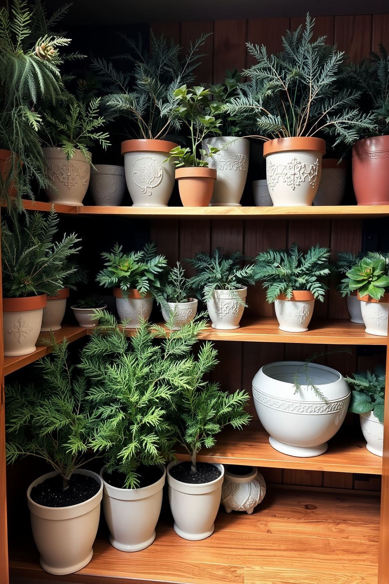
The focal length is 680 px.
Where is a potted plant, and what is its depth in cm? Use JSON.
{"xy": [65, 451], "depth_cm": 167.4}
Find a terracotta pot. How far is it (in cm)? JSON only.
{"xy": [293, 169], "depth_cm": 168.0}
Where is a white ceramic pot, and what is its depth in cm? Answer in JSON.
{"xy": [65, 530], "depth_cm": 163.0}
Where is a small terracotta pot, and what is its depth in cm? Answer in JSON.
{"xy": [196, 185], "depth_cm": 172.2}
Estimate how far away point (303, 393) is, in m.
1.745
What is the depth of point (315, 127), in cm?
179.8
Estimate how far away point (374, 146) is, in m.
1.680
